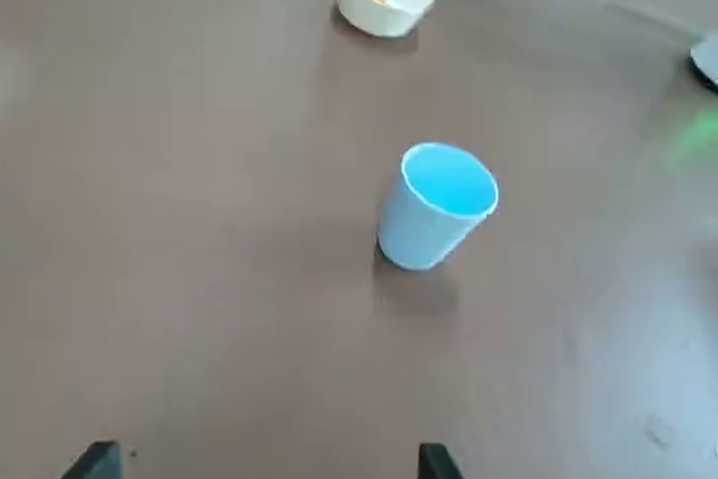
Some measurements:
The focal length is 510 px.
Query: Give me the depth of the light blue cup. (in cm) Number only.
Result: 41.9
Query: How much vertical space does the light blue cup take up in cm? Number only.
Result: 8.6
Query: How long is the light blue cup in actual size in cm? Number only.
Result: 10.0
